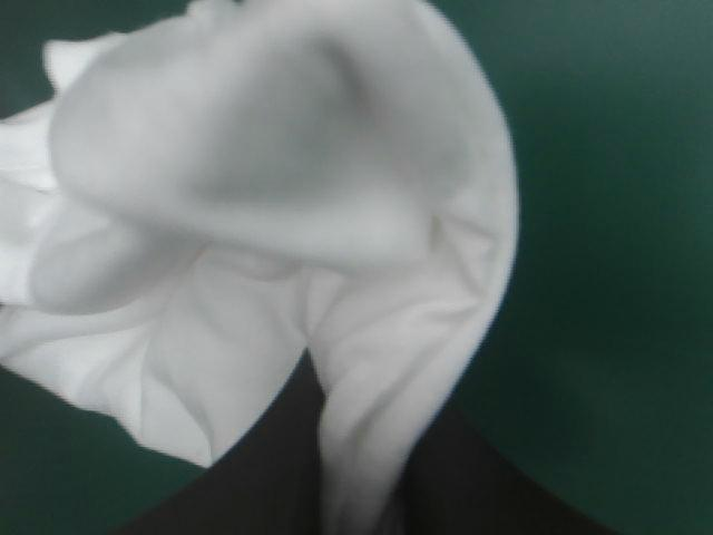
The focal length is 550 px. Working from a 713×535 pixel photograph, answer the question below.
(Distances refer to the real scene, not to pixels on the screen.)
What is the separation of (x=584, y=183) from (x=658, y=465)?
0.074 m

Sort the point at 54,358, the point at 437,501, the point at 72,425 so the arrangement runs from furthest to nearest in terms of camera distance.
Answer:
the point at 72,425 → the point at 54,358 → the point at 437,501

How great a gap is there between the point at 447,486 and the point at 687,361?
90mm

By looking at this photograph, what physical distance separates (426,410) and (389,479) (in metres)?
0.012

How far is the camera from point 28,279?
18.3 cm

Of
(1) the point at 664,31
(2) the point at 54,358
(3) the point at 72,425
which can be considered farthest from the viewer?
(3) the point at 72,425

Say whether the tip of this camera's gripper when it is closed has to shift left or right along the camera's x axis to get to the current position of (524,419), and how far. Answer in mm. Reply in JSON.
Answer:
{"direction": "right", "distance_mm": 45}

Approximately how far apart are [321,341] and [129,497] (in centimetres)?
17.3

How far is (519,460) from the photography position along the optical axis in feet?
0.509

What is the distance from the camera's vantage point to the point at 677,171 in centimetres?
12.1

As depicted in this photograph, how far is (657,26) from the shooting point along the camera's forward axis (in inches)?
4.52

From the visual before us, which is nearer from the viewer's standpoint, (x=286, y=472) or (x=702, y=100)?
(x=286, y=472)

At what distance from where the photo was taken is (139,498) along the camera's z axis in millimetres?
235

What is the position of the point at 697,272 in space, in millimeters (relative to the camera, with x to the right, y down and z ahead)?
(77, 7, 124)

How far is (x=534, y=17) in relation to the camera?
12.5cm

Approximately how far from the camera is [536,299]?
14.2 centimetres

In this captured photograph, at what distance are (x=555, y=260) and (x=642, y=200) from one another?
2.4 cm

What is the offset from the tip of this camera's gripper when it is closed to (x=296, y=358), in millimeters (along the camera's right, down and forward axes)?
(-17, -1, 24)

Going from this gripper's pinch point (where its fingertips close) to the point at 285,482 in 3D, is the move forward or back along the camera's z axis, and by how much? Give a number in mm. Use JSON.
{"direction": "back", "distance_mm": 52}

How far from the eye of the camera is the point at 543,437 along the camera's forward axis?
0.151m

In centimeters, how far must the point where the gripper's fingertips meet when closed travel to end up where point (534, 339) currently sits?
5.1

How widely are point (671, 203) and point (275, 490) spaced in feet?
0.343

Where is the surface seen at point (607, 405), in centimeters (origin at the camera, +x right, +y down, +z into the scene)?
(6.4, 4.1, 14.1)

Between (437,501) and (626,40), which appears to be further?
(626,40)

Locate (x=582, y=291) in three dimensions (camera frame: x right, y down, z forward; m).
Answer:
(0.056, 0.012, 0.137)

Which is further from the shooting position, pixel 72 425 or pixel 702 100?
pixel 72 425

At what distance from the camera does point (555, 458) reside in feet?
0.494
